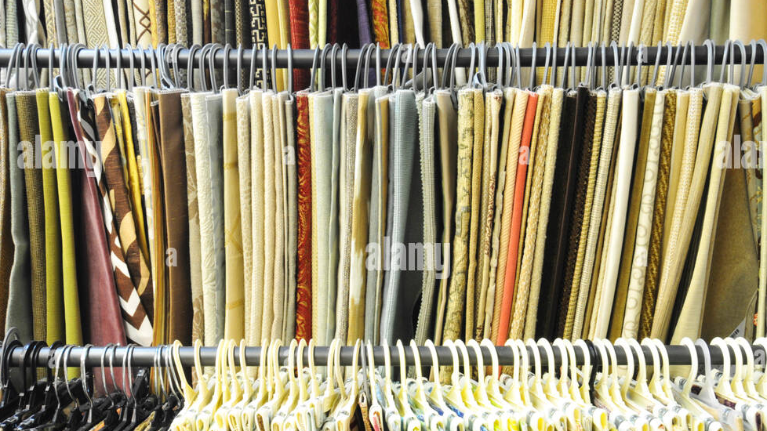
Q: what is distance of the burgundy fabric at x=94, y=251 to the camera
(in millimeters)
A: 1150 millimeters.
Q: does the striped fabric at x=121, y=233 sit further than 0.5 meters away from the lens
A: Yep.
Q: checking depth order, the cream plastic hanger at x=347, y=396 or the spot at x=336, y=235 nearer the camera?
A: The cream plastic hanger at x=347, y=396.
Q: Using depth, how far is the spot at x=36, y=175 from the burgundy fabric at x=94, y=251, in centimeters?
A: 15.6 centimeters.
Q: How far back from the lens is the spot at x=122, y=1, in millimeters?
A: 1274 millimeters.
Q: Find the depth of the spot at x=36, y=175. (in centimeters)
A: 110.3 centimeters.
